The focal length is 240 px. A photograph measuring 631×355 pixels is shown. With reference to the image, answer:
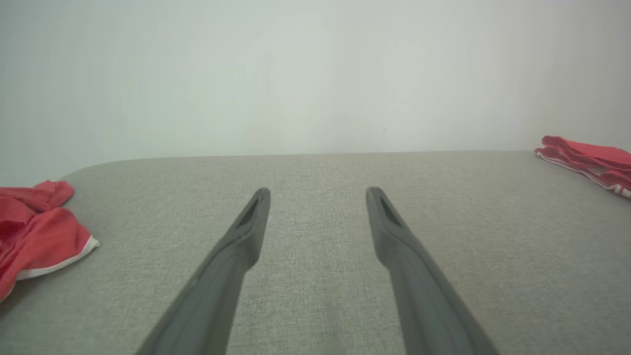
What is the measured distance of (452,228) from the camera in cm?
24.1

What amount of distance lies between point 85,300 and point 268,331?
0.15 m

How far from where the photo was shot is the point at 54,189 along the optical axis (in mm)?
279

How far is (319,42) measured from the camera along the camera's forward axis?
46.5 centimetres

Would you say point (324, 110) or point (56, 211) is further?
point (324, 110)

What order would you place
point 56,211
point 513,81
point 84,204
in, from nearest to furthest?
1. point 56,211
2. point 84,204
3. point 513,81

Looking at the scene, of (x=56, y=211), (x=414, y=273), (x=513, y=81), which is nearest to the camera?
(x=414, y=273)

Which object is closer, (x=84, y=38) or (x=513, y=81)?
(x=84, y=38)

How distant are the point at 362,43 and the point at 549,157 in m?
0.41

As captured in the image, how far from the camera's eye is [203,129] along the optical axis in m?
0.52

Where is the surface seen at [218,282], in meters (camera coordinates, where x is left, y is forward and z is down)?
(0.026, 0.064, 0.026)

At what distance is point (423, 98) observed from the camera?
0.54m

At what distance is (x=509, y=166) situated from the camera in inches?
14.75

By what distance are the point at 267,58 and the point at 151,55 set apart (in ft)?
0.73

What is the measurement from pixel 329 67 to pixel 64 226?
47.8 centimetres

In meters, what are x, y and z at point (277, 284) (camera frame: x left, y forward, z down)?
(0.028, 0.185, 0.076)

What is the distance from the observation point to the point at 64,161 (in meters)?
0.52

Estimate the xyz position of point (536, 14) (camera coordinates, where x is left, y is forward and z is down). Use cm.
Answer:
(-47.8, 46.6, -37.1)

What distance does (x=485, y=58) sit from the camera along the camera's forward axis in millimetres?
505

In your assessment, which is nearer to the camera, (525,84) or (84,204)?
(84,204)

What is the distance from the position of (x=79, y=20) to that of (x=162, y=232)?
19.07 inches

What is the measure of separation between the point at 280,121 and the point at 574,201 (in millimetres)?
510

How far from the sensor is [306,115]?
531mm
